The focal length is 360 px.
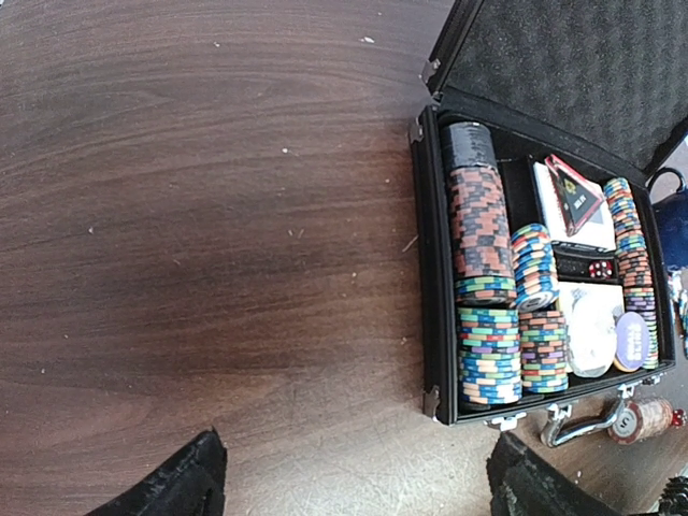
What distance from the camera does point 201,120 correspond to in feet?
0.682

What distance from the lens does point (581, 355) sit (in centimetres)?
21.5

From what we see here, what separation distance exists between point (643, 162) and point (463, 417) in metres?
0.350

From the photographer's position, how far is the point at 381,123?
0.249m

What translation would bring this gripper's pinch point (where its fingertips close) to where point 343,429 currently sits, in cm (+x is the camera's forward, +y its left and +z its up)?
(9.8, 0.7, -3.8)

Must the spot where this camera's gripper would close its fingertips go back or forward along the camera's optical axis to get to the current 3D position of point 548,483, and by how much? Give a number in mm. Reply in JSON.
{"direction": "back", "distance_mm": 31}

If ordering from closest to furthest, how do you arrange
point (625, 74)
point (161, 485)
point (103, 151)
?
point (161, 485)
point (103, 151)
point (625, 74)

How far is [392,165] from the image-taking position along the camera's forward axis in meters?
0.243

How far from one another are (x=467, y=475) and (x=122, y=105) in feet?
1.111

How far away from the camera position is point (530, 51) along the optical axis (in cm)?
20.4

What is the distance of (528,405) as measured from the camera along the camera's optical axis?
0.636 ft

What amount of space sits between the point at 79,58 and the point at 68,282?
0.176m

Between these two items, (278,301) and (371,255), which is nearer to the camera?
(278,301)

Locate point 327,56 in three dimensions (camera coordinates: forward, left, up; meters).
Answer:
(0.251, 0.020, 0.166)

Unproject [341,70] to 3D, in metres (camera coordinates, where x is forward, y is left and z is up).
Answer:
(0.251, 0.009, 0.153)

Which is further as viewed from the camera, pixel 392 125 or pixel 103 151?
pixel 392 125

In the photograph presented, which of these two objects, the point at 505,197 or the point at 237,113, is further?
the point at 505,197

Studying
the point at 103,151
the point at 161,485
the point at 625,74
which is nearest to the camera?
the point at 161,485

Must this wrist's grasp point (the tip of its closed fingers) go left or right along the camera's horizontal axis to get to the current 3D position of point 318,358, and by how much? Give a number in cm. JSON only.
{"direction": "left", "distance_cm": 2.0}

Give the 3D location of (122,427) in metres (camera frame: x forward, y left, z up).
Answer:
(0.155, 0.124, -0.085)

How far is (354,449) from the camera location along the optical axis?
0.623 feet

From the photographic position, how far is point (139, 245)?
0.591ft

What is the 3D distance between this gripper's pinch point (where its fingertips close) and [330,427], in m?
0.104

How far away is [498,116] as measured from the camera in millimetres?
235

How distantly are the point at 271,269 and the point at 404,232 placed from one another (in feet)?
0.291

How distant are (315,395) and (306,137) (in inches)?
6.35

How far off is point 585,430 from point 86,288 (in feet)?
1.202
